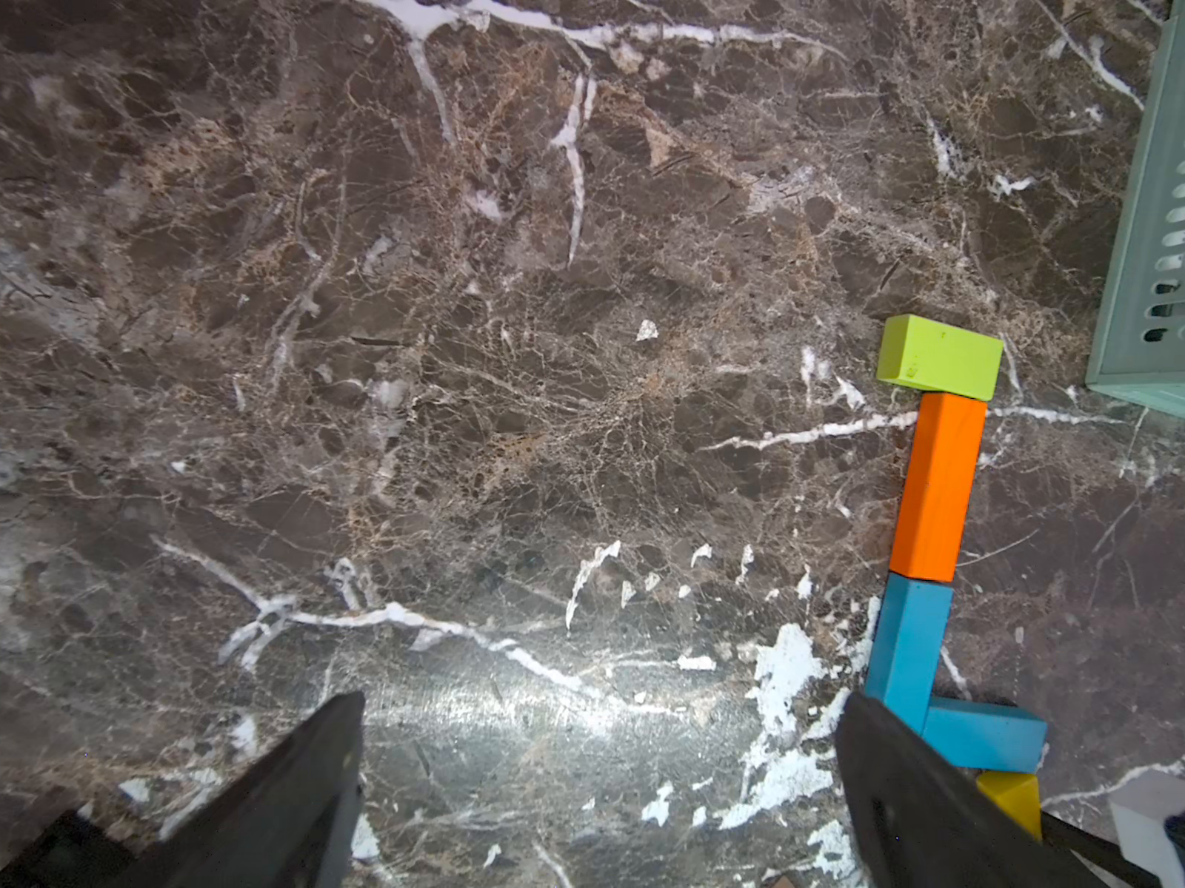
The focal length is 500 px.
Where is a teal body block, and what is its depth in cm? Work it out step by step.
Pixel: (916, 602)
Edge pixels: (873, 644), (939, 659)
Span in pixels = √((939 − 873)² + (659 − 644)²) = 68 px
Physical span ≈ 3.5 cm
Depth = focal length × physical span / span in pixels = 500 × 3.5 / 68 = 25.7 cm
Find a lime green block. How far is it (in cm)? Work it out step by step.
Pixel: (936, 356)
Edge pixels: (881, 344), (997, 371)
Span in pixels = √((997 − 881)² + (371 − 344)²) = 119 px
Physical span ≈ 6.3 cm
Depth = focal length × physical span / span in pixels = 500 × 6.3 / 119 = 26.5 cm
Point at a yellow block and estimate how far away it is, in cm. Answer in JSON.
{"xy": [1010, 790], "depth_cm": 28.4}
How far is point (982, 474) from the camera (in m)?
0.279
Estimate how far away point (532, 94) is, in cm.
20.2
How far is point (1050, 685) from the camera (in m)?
0.308
